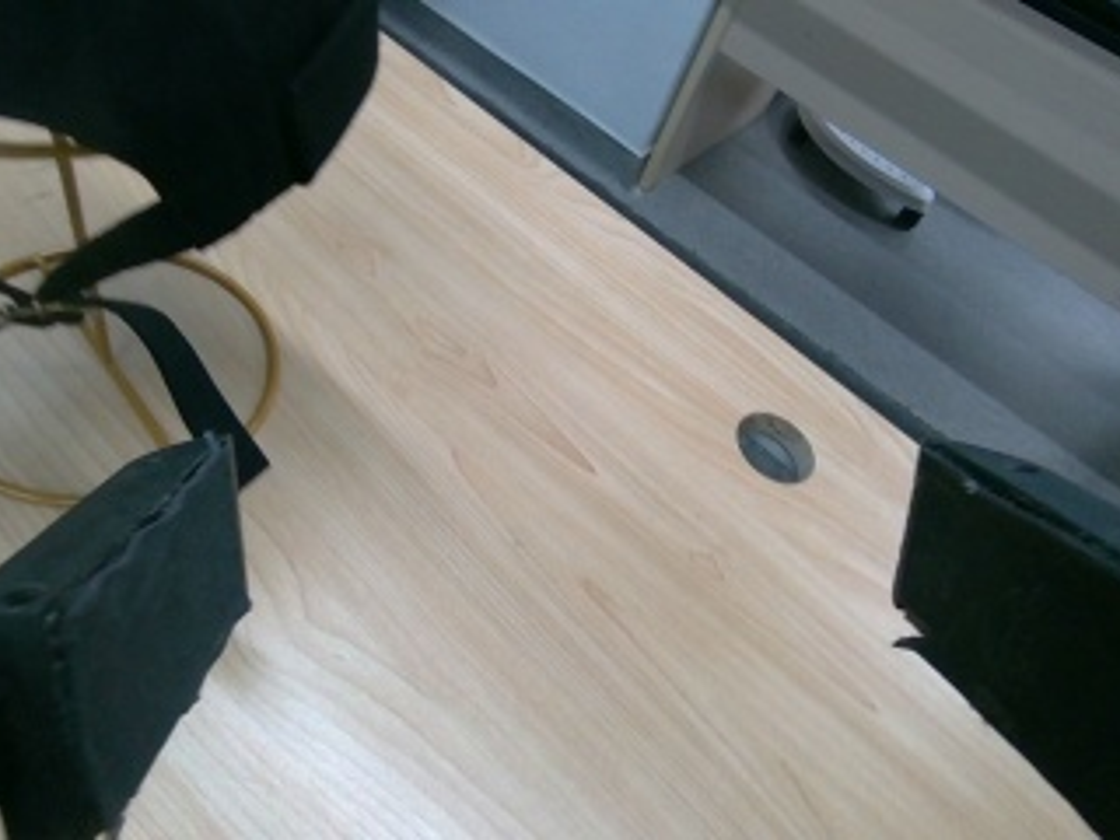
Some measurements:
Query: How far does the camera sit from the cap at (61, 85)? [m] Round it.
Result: about 0.18 meters
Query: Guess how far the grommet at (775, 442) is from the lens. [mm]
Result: about 449 millimeters
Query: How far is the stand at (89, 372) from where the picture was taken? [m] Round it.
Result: about 0.36 meters
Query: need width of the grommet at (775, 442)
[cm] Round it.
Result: about 5 centimeters
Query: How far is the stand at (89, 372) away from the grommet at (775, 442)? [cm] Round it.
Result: about 37 centimeters
